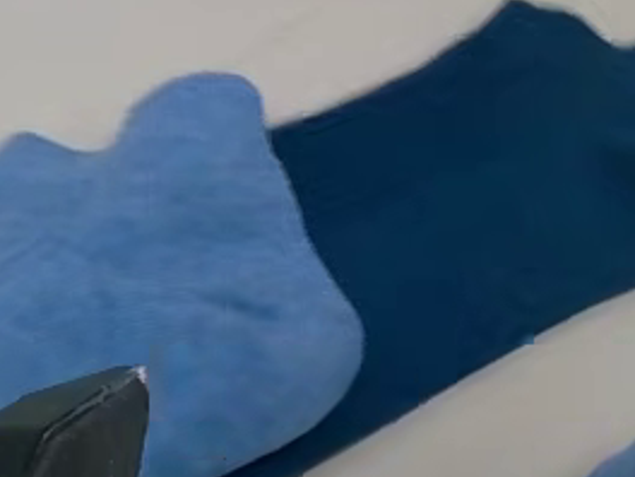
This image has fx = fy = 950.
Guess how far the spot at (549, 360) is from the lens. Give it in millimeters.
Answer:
183
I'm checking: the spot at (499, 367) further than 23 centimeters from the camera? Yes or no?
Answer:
No.
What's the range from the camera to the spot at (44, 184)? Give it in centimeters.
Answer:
19.2
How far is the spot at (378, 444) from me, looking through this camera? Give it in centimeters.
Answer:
16.9
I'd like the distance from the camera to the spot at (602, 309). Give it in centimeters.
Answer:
19.2
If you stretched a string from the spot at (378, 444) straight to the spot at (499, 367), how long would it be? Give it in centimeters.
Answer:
3.0
